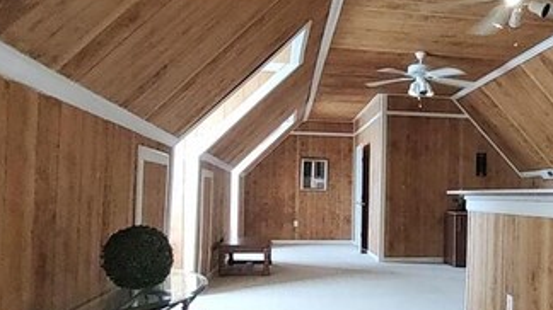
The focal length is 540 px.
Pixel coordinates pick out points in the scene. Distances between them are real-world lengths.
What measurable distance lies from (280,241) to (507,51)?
712cm

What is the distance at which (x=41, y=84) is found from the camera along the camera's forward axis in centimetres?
213

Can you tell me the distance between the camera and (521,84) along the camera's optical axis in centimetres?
591

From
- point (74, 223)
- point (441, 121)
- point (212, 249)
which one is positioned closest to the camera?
point (74, 223)

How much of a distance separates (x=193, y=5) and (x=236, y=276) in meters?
5.16

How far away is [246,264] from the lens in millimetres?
7636

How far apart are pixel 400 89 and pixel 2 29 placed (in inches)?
262

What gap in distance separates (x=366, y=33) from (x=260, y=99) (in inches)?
53.5

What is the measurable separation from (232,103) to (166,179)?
206 centimetres

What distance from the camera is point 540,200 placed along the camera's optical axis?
2.67m

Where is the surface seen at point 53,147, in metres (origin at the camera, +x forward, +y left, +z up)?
(2.28, 0.83, 0.02)

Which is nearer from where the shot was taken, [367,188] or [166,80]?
[166,80]

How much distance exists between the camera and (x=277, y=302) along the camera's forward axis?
17.6ft

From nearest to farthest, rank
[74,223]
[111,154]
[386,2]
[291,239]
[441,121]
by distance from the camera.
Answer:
[74,223] < [111,154] < [386,2] < [441,121] < [291,239]

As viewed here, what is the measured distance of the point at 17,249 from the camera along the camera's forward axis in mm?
1998

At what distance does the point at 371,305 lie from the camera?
16.7 feet

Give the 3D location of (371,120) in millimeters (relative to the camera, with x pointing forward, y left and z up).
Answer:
(9613, -1710, 621)

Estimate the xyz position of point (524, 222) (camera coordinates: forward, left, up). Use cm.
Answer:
(286, -140, -37)

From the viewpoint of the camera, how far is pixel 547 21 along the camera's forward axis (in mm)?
4377

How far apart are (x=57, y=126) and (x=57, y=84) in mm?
166

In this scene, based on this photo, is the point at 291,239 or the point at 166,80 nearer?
the point at 166,80

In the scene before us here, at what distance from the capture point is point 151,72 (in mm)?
2886

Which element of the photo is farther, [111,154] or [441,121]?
[441,121]
